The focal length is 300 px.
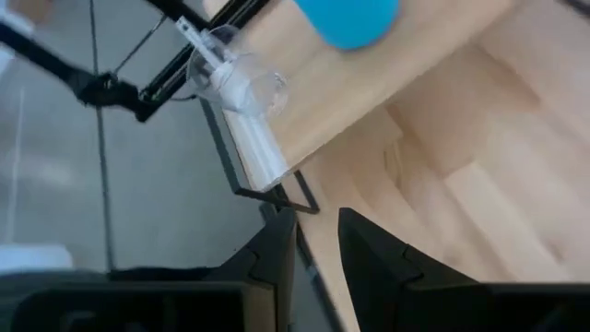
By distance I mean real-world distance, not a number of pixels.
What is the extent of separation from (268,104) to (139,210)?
77.89 inches

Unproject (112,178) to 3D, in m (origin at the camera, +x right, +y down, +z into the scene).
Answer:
(-1.377, 0.081, 2.277)

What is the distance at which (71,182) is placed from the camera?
2.608m

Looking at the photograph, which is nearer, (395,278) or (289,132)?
(395,278)

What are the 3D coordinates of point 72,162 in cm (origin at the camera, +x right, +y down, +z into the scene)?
(-200.9, -4.6, 270.2)

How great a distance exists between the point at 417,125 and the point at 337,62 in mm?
159

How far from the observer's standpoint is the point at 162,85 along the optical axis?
27.99 inches

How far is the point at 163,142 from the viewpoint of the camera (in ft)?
6.782

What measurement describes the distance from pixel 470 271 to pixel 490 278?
0.75 inches

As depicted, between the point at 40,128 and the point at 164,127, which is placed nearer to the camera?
the point at 164,127

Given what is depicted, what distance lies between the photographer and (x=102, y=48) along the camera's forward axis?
9.658 ft

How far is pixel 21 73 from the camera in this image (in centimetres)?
406.0

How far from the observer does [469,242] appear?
33.4 cm

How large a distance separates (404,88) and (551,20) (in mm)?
244

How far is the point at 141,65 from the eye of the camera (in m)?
2.340

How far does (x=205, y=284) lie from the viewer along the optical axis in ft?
0.119

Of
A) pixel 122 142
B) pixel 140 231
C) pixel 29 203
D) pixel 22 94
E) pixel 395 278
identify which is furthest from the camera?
pixel 22 94

